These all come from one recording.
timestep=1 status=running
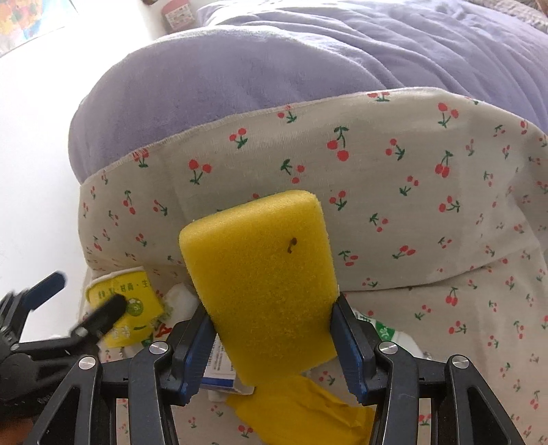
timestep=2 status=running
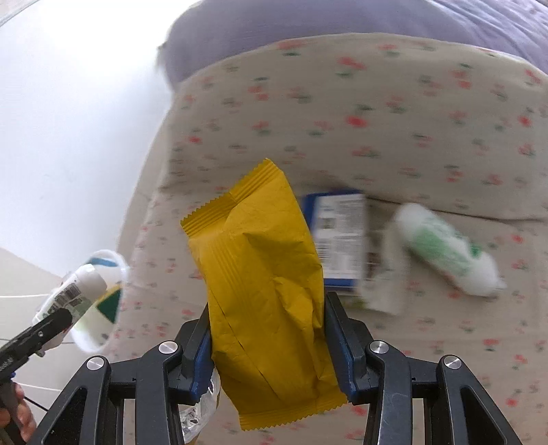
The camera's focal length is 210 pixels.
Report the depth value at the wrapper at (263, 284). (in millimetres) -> 91
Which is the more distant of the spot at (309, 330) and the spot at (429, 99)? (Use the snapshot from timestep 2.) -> spot at (429, 99)
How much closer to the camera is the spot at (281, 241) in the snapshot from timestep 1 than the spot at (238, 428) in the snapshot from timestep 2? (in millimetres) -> 76
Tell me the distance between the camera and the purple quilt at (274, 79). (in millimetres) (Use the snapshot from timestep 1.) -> 151
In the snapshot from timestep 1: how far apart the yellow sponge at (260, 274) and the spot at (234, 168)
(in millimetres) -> 79
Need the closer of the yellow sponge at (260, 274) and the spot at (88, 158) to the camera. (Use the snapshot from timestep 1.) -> yellow sponge at (260, 274)
